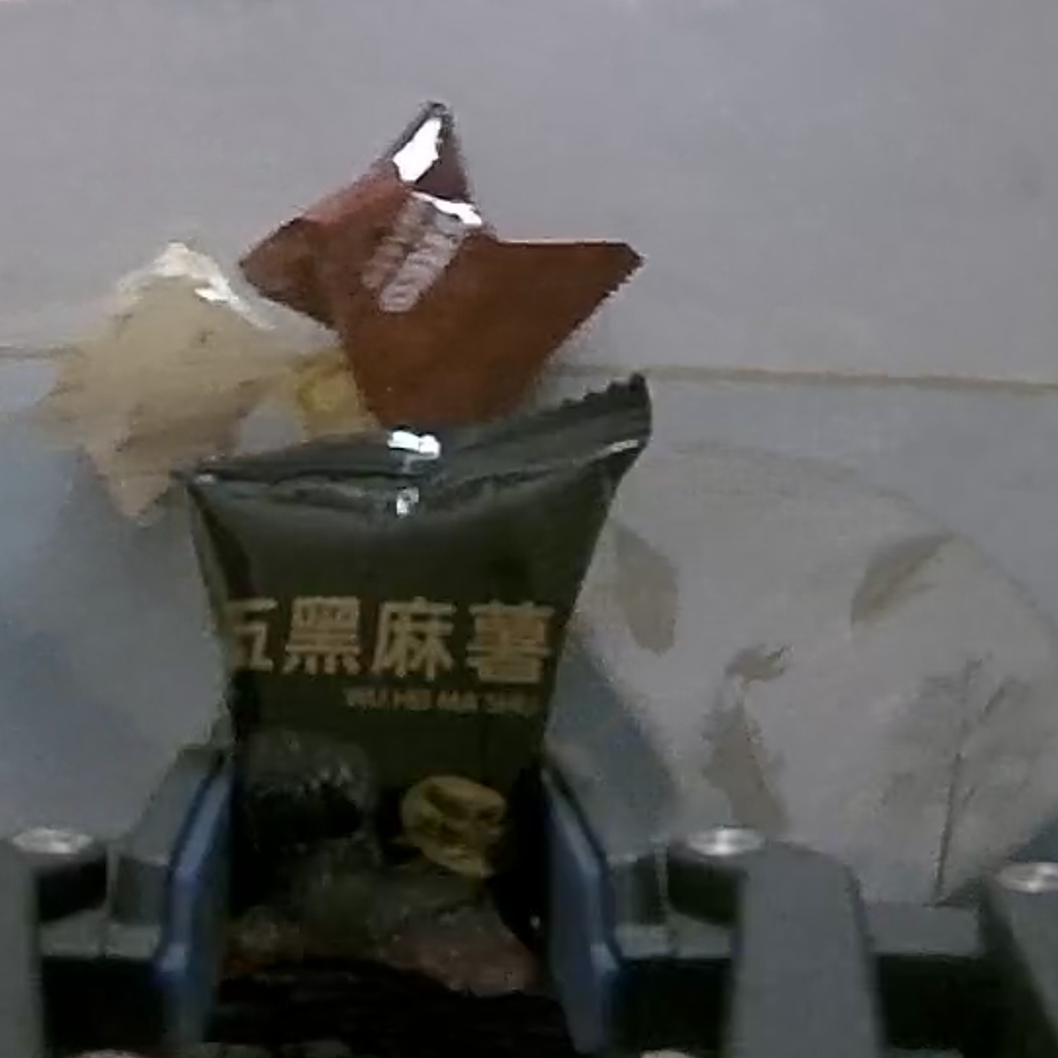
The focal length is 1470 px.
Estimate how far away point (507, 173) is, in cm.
46.5
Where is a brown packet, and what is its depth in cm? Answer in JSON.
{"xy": [444, 315], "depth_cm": 39.0}
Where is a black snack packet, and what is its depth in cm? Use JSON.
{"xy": [392, 579], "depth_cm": 13.6}
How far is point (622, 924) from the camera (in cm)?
10.1
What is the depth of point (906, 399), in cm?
38.5
